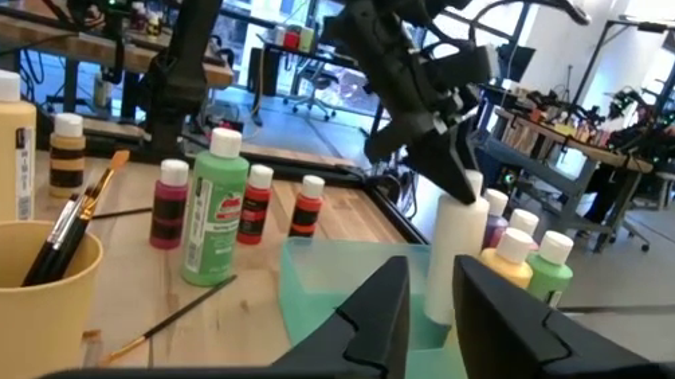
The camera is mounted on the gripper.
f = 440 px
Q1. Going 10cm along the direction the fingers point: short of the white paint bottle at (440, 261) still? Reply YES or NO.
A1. YES

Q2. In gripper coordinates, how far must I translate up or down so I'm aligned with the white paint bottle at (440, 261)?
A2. down 15.2cm

